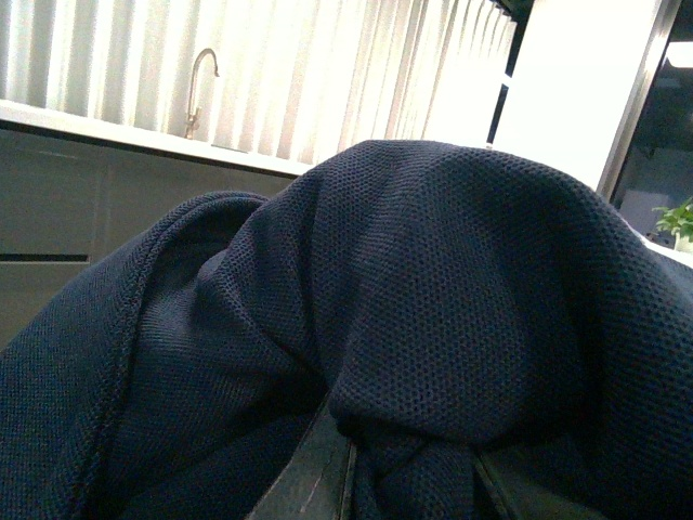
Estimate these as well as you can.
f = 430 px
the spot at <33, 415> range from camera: 0.088 metres
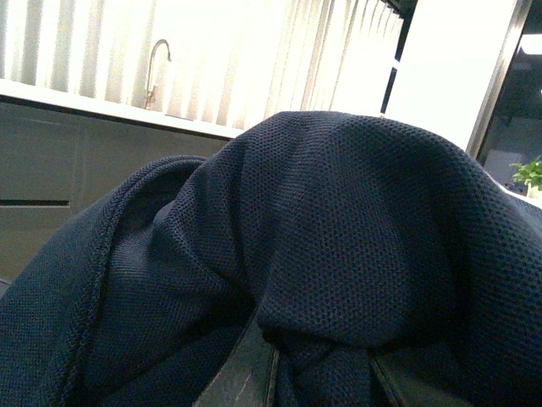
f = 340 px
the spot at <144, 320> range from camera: 0.083 metres
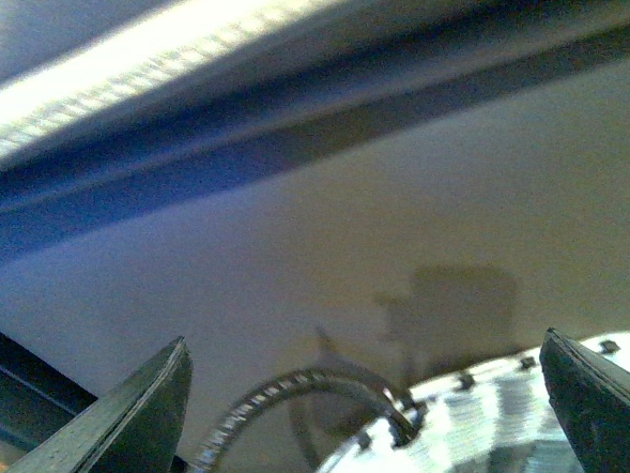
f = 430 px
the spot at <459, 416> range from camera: 0.271 metres
